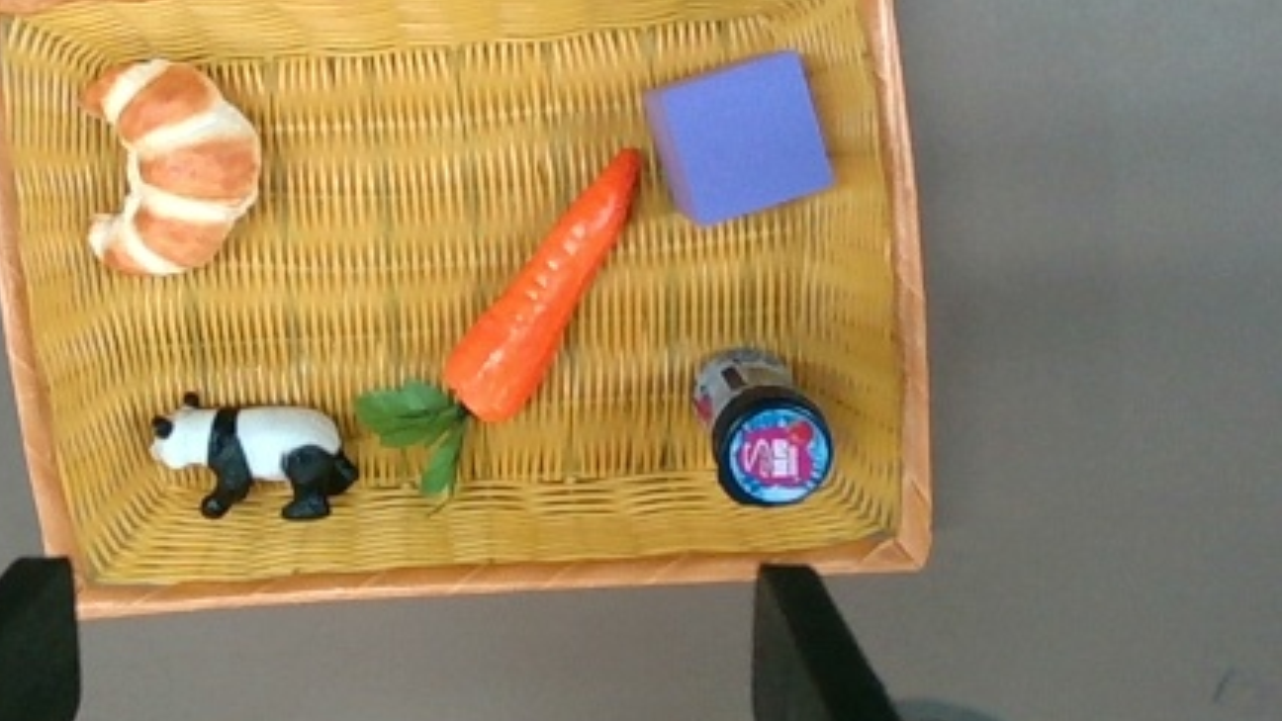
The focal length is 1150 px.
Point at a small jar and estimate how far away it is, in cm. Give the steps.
Location: (770, 437)
Endpoints: (713, 443), (817, 407)
Apparent size = √((817 − 713)² + (443 − 407)²) = 110 px
Real size ≈ 4.5 cm
Distance from the camera = focal length × real size / apparent size = 1150 × 4.5 / 110 = 47.0 cm
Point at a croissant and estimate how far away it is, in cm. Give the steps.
Location: (191, 140)
Endpoints: (169, 62), (178, 270)
Apparent size = √((178 − 169)² + (270 − 62)²) = 208 px
Real size ≈ 9.3 cm
Distance from the camera = focal length × real size / apparent size = 1150 × 9.3 / 208 = 51.4 cm
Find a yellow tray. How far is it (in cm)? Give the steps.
Location: (434, 96)
Endpoints: (1, 302), (919, 241)
Apparent size = √((919 − 1)² + (302 − 241)²) = 920 px
Real size ≈ 39.8 cm
Distance from the camera = focal length × real size / apparent size = 1150 × 39.8 / 920 = 49.8 cm
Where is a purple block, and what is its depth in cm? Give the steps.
Location: (737, 132)
Endpoints: (664, 162), (814, 116)
Apparent size = √((814 − 664)² + (162 − 116)²) = 157 px
Real size ≈ 6.6 cm
Distance from the camera = focal length × real size / apparent size = 1150 × 6.6 / 157 = 48.3 cm
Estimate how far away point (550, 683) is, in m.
0.58
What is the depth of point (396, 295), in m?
0.56
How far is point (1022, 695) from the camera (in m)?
0.58
